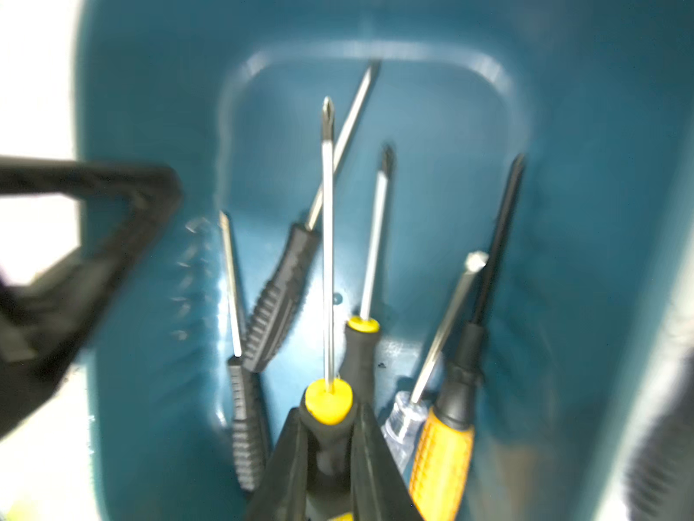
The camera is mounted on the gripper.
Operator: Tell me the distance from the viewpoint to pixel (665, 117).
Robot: 6.7 cm
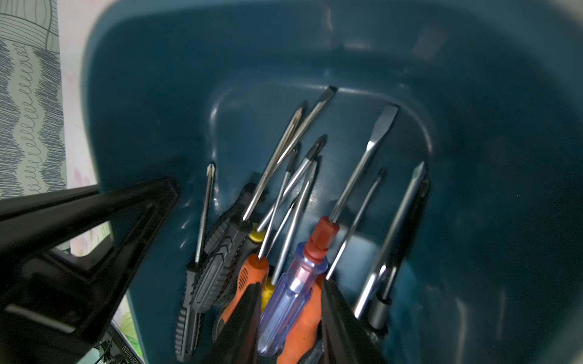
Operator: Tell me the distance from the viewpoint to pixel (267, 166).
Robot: 12.8 cm
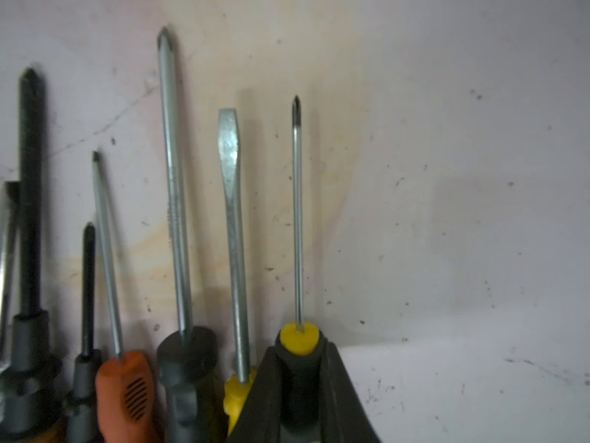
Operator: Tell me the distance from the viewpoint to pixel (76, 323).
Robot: 10.1 cm
